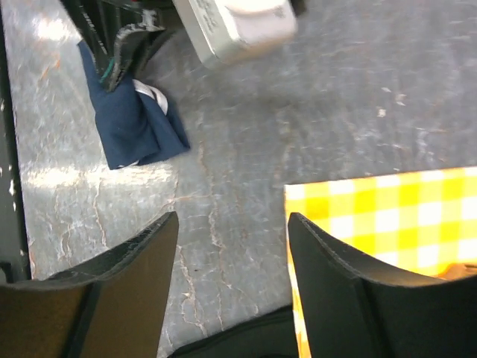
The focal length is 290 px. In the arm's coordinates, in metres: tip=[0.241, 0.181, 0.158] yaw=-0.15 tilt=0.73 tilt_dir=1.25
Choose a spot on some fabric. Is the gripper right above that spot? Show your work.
Fabric: pixel (413, 220)
Where the gripper would land: (213, 180)
Error right in the image ≈ 0.218 m
Error up in the image ≈ -0.050 m
Image right, in the arm's axes = (cos(yaw), sin(yaw)) = (cos(-0.15), sin(-0.15)) = (0.989, -0.149)
Image up, in the arm's axes = (-sin(yaw), cos(yaw)) = (0.149, 0.989)
Move = error right * image right + error up * image up = 0.218 * (0.989, -0.149) + (-0.050) * (0.149, 0.989) = (0.208, -0.082) m
Target = tip + move = (0.241, 0.181) + (0.208, -0.082) = (0.449, 0.099) m
Length of the move = sqrt(0.208^2 + (-0.082)^2) = 0.224 m
Lined up (within 0.02 m)? 0.224 >= 0.02, so no
